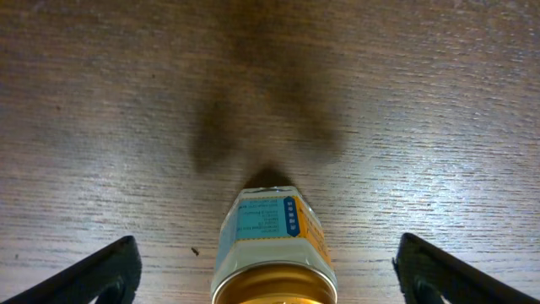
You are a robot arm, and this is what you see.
Quick one: fingertip distance to the container at pixel (274, 269) in metres?
0.017 m.
